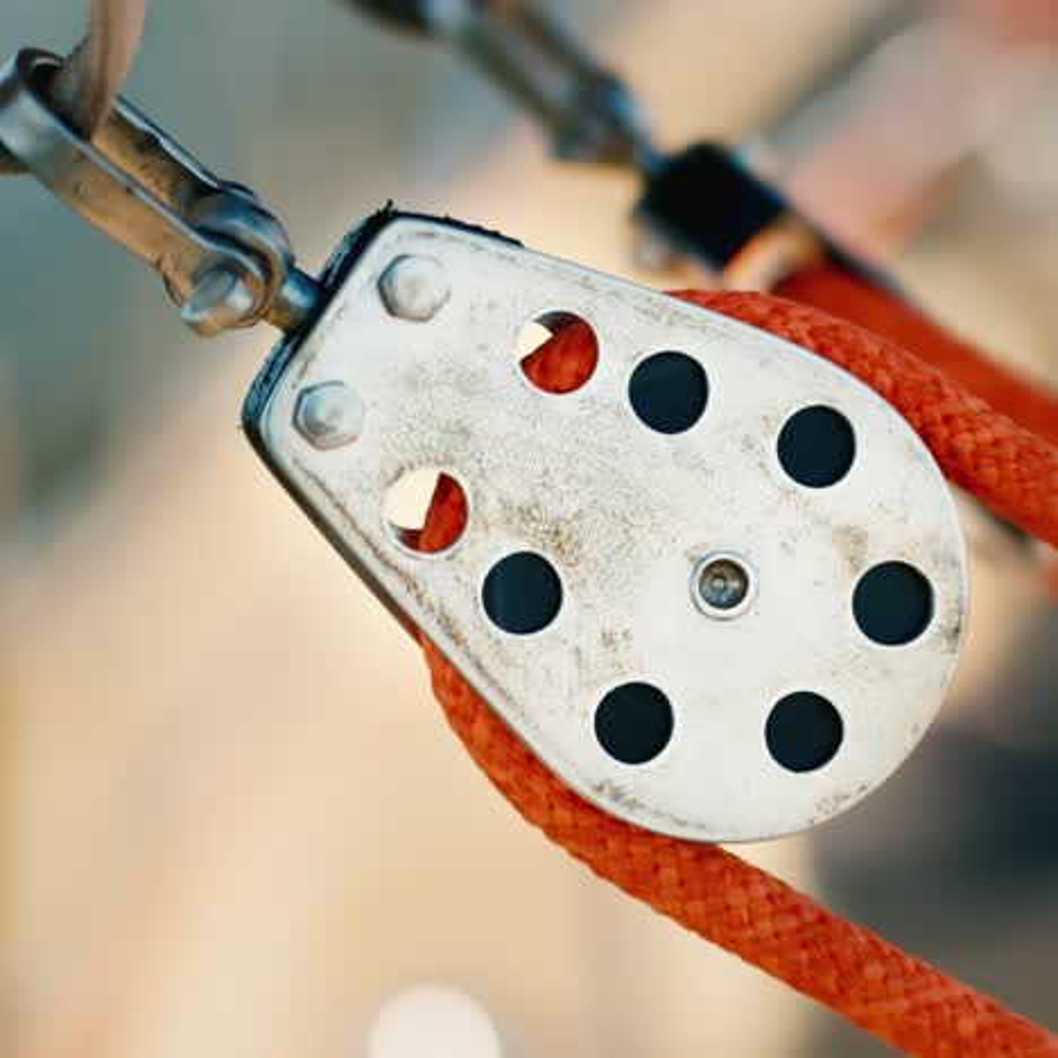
- the metal rigging fitting @ (631, 525) grip opening (cm): 6
- width across the round hole in metal plate @ (894, 604) (cm): 1
- max dimension of the metal rigging fitting @ (631, 525) (cm): 10
